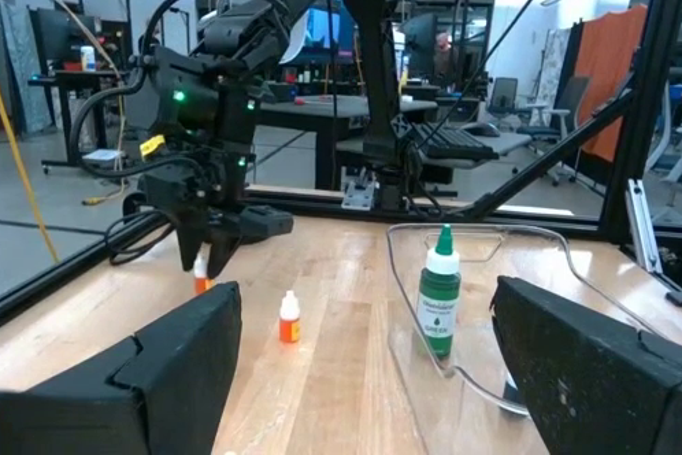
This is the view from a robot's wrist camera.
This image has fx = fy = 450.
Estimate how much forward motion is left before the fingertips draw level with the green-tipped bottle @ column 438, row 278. 24.9 cm
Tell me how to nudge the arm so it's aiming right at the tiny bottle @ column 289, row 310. left by 4.3 cm / down by 18.0 cm
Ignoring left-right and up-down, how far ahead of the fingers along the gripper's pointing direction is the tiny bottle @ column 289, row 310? 27.6 cm
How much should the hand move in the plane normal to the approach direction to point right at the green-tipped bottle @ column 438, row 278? right by 9.0 cm / down by 13.1 cm
